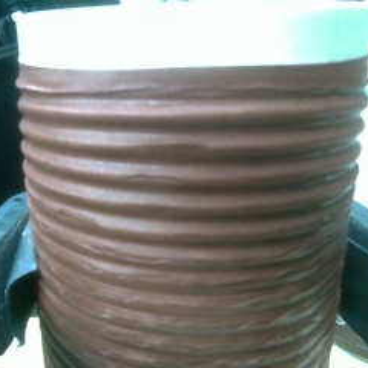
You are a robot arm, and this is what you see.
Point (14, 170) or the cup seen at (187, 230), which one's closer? the cup seen at (187, 230)
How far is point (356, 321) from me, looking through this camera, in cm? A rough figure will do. roughly 8 centimetres
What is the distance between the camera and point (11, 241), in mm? roughly 70 millimetres
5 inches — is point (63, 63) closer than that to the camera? yep
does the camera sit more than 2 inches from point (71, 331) yep
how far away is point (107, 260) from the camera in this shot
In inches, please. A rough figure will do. roughly 2 inches
